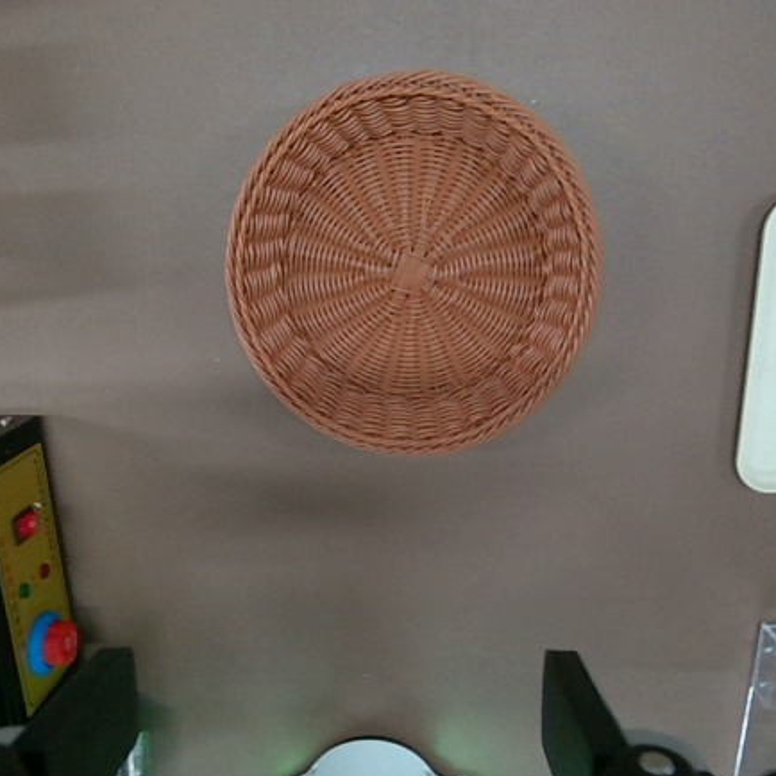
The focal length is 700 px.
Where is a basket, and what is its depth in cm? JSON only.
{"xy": [413, 263], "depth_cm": 57.9}
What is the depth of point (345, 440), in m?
0.586
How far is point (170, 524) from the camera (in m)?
0.677
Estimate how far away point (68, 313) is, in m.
0.616
